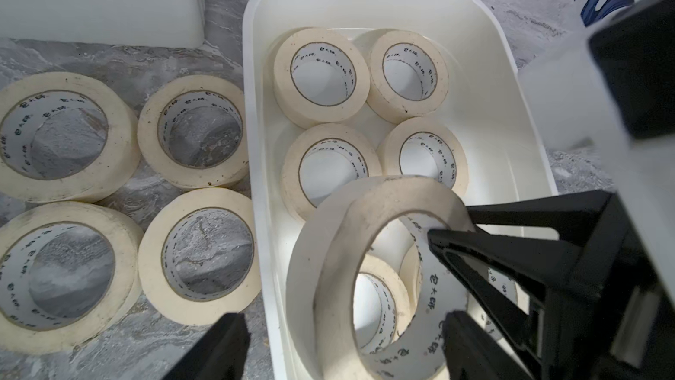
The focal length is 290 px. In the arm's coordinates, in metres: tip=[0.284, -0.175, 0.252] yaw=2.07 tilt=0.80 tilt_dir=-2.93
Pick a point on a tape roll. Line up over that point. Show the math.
Tape roll: at (16, 112)
Going straight down, the gripper lands at: (283, 281)
Gap right in the image ≈ -0.245 m
Gap up in the image ≈ 0.139 m
Image right, in the arm's axes = (cos(yaw), sin(yaw)) = (cos(2.07), sin(2.07)) = (-0.479, 0.878)
Image up, in the arm's axes = (-sin(yaw), cos(yaw)) = (-0.878, -0.479)
Move = gap right · image right + gap up · image up = -0.245 · (-0.479, 0.878) + 0.139 · (-0.878, -0.479) = (-0.005, -0.282) m
Target = tip + move = (0.284, -0.175) + (-0.005, -0.282) = (0.279, -0.457) m
Length of the move = √((-0.005)² + (-0.282)²) = 0.282 m
Lined up before moving (within 0.02 m)? 0.282 ≥ 0.02, so no
